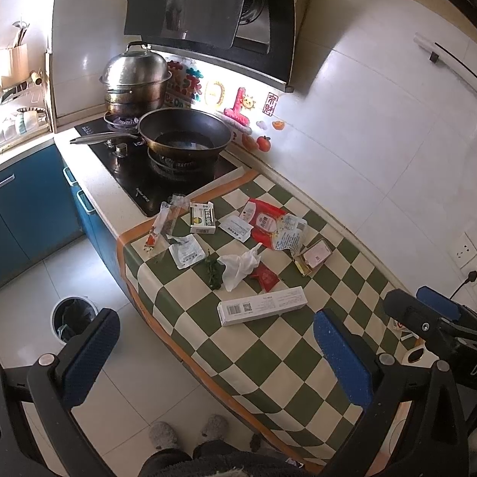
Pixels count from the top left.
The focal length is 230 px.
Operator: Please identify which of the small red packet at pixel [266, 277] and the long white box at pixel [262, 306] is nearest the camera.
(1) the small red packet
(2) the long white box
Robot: 2
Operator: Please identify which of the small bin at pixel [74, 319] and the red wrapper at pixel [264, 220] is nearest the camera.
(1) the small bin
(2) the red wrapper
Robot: 2
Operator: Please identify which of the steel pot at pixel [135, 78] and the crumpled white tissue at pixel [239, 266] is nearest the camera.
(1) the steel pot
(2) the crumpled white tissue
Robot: 2
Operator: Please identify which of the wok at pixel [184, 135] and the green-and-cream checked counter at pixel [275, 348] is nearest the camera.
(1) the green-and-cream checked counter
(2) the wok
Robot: 1
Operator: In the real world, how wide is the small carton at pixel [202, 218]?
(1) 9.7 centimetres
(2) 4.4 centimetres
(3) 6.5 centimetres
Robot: 3
